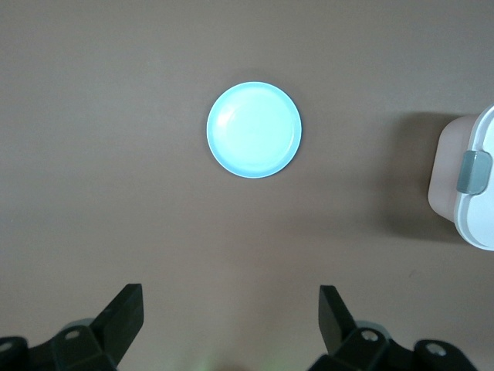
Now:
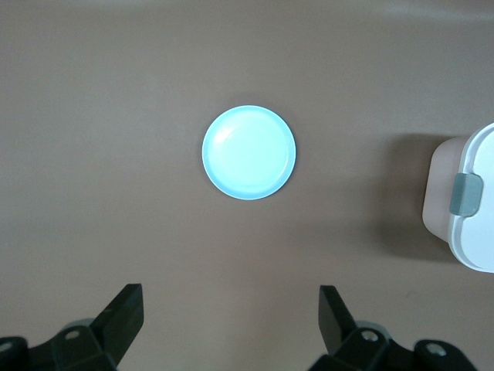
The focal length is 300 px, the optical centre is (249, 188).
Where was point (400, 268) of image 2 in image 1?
[404, 248]
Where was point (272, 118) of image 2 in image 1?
[277, 95]
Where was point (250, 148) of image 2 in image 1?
[255, 125]
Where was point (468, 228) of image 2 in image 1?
[475, 206]
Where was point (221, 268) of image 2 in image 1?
[225, 246]
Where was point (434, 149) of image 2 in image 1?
[443, 127]
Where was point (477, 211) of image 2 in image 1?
[485, 188]
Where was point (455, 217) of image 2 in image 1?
[462, 195]
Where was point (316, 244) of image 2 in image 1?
[321, 223]
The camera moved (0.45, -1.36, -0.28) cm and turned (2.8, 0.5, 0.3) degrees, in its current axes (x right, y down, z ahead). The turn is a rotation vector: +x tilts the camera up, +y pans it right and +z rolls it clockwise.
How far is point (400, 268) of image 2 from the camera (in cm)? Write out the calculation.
In image 1: (404, 248)
Lens distortion: small
Corrected for the turn = (404, 248) rotated by (-2.8, -0.5, -0.3) degrees = (403, 262)
Disparity in y = 262 - 268 = -6 px, too small to triangulate
Estimated depth ~ 62.9 cm
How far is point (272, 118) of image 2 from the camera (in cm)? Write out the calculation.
In image 1: (277, 95)
Lens distortion: small
Corrected for the turn = (277, 95) rotated by (-2.8, -0.5, -0.3) degrees = (274, 111)
Disparity in y = 111 - 118 = -7 px, too small to triangulate
Estimated depth ~ 58.7 cm
